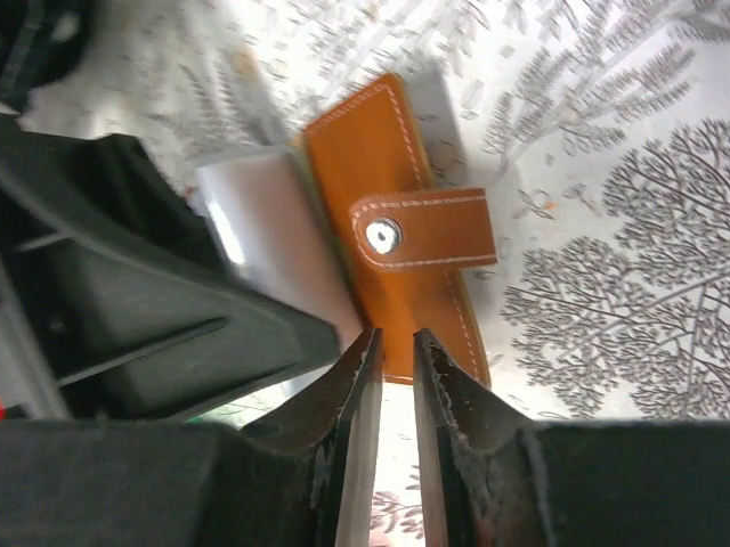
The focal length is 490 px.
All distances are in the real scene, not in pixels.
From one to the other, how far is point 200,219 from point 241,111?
0.058m

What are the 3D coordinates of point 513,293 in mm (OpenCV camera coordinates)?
(50, 7, 163)

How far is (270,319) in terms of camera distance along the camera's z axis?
0.510 ft

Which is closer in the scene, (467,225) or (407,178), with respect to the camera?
(467,225)

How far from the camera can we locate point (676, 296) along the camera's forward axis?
131 millimetres

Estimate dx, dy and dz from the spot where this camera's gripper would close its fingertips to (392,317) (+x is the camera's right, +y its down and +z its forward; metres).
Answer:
(0.000, -0.004, 0.027)

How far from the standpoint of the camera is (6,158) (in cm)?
13.7

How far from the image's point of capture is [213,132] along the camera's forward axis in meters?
0.243

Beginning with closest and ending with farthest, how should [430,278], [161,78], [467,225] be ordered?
[467,225], [430,278], [161,78]

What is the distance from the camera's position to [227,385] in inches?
6.26

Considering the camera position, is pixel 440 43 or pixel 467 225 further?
pixel 440 43

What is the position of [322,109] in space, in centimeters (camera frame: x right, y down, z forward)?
(-1.7, -6.4, 19.6)

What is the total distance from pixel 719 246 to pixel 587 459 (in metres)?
0.122

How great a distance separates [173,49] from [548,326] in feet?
0.716

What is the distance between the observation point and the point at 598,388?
152 millimetres

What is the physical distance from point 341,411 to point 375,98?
11.1 cm

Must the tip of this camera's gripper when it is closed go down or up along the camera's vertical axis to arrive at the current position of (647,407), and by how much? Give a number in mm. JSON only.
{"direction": "down", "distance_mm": 21}

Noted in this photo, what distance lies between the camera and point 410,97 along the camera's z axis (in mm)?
170

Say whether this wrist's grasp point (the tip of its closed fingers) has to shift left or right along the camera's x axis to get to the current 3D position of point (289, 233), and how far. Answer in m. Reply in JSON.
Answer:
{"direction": "left", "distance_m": 0.035}

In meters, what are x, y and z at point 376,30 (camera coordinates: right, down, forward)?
(0.004, -0.085, 0.172)

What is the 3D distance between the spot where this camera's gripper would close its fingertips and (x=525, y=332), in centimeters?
4.7

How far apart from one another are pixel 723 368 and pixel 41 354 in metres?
0.189

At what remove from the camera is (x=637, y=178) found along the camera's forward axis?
0.131 m

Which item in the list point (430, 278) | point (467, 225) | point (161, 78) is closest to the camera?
point (467, 225)

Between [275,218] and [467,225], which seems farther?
[275,218]

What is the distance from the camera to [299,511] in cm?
5.2

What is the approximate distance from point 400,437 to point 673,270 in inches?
5.12
